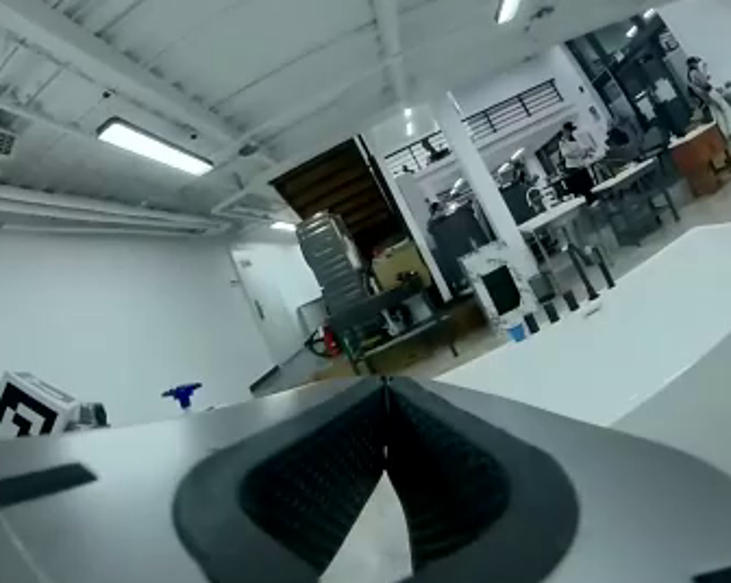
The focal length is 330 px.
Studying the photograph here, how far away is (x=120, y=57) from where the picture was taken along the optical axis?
1.392 meters

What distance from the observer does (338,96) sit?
3.022m

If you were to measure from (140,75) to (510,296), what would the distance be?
3455mm

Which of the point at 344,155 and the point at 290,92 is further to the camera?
the point at 344,155

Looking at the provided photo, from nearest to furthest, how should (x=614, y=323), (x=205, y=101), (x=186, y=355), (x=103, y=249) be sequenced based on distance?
(x=614, y=323) → (x=205, y=101) → (x=103, y=249) → (x=186, y=355)

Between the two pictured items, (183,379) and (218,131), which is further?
(183,379)

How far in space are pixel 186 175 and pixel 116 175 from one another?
2.583ft

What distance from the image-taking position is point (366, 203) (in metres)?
4.753

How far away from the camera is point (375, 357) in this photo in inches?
141.76

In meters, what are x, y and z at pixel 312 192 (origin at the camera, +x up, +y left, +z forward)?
(1.376, 0.767, 4.452)

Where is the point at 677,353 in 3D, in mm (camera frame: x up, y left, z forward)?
(-203, -791, 659)

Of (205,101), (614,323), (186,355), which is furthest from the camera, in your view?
(186,355)

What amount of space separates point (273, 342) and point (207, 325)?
1.364 metres

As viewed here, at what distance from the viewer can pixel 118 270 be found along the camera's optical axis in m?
3.046

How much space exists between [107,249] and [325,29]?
3035 millimetres

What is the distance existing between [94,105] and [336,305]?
3099mm

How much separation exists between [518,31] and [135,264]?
5.211 m

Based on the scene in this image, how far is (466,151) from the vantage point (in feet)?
10.683

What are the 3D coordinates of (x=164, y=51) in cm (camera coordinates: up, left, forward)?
(144.9, 132.7, 155.5)

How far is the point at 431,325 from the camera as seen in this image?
329.9 centimetres

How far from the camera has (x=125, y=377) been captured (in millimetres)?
2803

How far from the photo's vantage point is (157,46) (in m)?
1.499

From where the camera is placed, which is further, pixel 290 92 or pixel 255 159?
pixel 255 159
